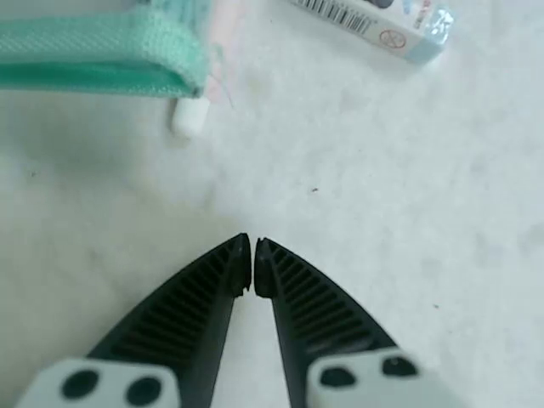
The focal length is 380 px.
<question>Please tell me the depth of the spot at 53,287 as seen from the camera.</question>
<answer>about 15.5 cm</answer>
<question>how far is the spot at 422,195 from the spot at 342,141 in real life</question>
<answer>about 4.6 cm</answer>
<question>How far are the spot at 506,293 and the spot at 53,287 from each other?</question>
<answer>about 20.2 cm</answer>
